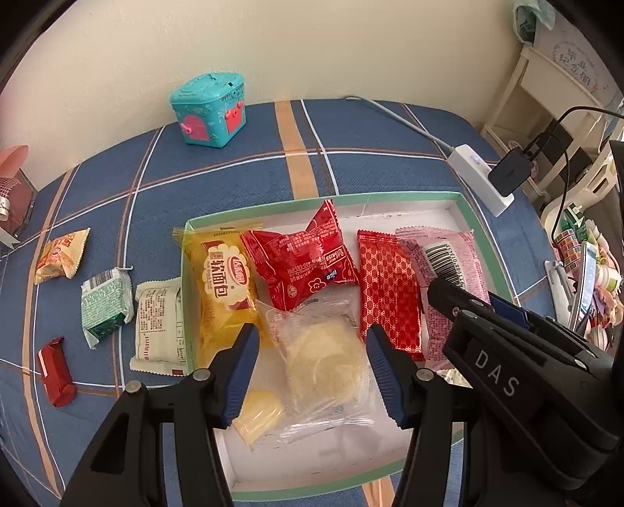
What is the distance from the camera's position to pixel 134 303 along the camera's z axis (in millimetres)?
177

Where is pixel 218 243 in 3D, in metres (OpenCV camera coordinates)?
(-0.062, -0.016, 0.153)

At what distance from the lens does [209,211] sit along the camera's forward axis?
0.726ft

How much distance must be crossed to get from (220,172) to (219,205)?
0.163ft

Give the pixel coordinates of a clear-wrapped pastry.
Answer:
(324, 351)

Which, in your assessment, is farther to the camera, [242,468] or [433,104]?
[433,104]

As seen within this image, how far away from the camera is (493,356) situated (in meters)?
0.053

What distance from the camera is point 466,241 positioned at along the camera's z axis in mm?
137

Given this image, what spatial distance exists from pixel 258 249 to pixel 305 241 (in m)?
0.034

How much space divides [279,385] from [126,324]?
15.5 cm

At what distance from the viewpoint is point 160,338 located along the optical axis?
0.512 feet

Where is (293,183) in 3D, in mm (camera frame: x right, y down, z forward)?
(-18, -89, 240)

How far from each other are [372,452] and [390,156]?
32.5 centimetres

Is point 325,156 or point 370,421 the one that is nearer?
point 370,421

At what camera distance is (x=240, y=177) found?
0.240m

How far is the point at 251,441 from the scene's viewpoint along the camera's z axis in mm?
122

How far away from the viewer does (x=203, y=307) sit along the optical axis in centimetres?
14.0

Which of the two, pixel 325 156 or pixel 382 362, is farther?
pixel 325 156
